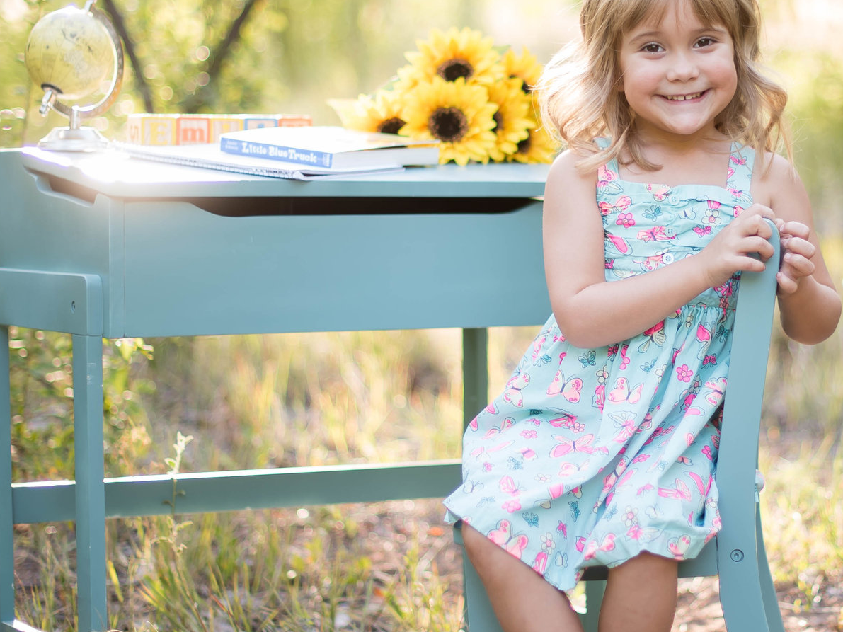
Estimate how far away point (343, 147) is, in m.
2.10
